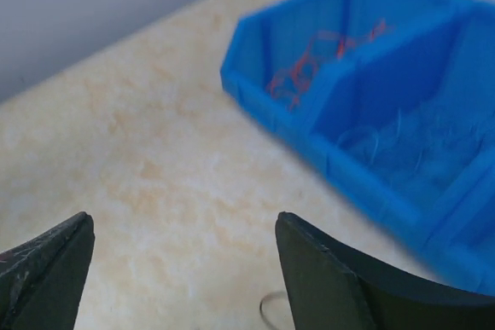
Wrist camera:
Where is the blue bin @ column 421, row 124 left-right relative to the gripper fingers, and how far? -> About 0.266m right, I think.
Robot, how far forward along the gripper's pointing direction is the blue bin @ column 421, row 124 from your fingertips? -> The blue bin @ column 421, row 124: 0.234m.
